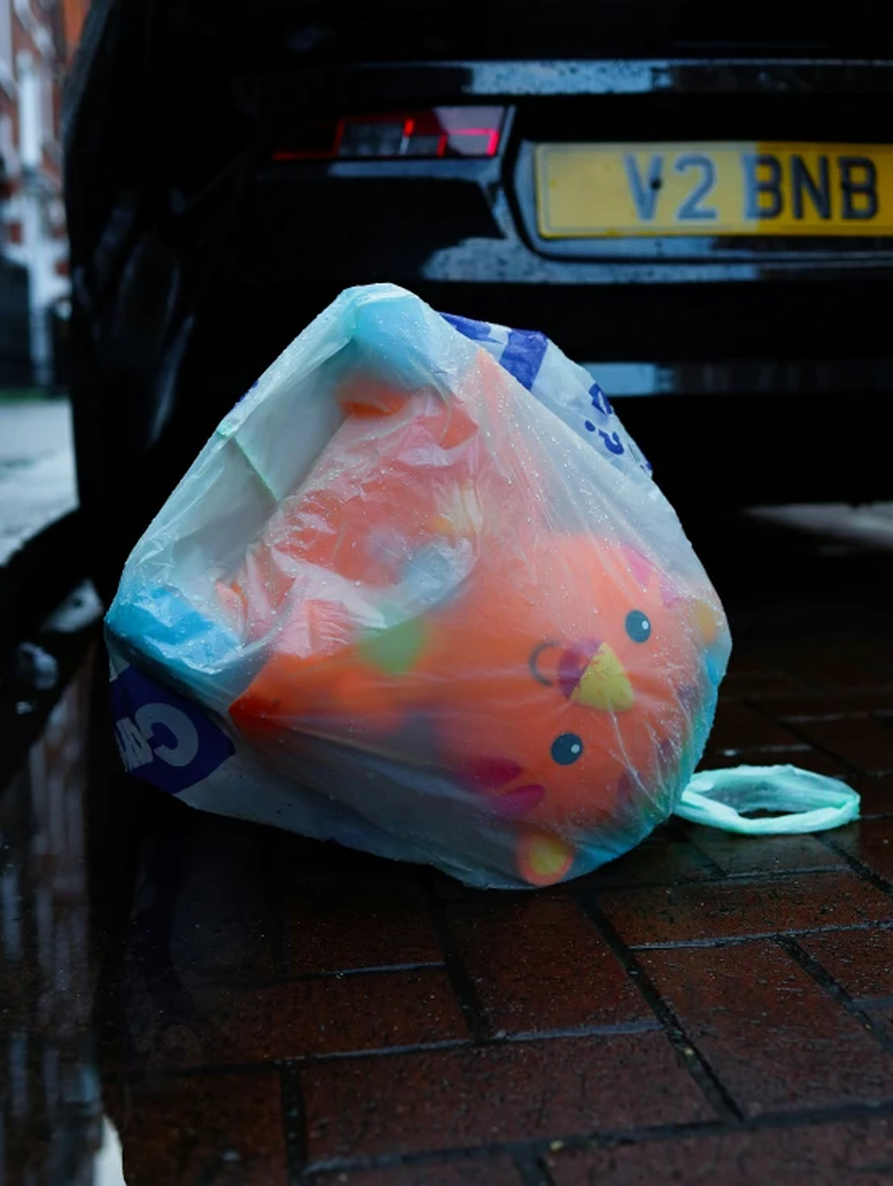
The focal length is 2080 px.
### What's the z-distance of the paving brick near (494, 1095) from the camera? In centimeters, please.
99.9 centimeters

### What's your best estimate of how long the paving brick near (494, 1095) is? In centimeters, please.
18.5 centimeters

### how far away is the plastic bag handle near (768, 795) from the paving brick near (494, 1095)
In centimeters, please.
42.0 centimeters

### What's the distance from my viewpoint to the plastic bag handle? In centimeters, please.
135.9 centimeters

